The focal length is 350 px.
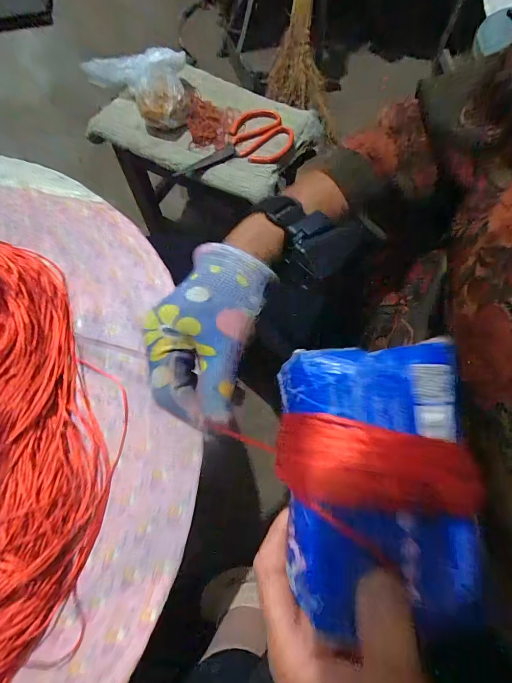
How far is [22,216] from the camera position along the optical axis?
1.527ft

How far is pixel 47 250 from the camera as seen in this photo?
446 mm

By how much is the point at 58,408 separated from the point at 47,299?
0.13 m

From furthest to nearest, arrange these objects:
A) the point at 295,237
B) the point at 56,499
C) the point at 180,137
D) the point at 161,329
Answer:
1. the point at 180,137
2. the point at 56,499
3. the point at 295,237
4. the point at 161,329

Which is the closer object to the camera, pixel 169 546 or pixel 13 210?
pixel 169 546

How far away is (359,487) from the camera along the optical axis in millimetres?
150

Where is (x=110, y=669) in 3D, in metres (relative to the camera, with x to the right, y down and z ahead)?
(-0.126, 0.284, 0.303)

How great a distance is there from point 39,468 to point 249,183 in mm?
459

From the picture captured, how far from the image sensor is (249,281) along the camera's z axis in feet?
0.78

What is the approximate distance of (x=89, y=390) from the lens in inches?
15.30

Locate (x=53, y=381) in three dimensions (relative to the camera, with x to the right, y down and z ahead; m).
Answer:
(-0.217, 0.042, 0.376)

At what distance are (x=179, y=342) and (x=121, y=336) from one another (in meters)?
0.22

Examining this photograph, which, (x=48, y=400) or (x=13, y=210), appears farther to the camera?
(x=13, y=210)

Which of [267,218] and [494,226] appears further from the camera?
[267,218]

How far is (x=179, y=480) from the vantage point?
0.36m

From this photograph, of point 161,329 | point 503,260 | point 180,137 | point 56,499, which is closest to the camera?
point 503,260

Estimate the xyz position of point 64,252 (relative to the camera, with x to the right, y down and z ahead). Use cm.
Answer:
(-24.3, -11.2, 44.5)

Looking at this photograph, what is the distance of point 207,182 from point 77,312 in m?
0.28

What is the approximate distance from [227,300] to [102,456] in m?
0.25

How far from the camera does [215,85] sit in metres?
0.60

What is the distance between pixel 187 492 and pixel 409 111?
0.40 meters

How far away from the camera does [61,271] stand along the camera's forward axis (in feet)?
1.44

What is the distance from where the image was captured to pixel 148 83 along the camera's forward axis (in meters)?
0.53
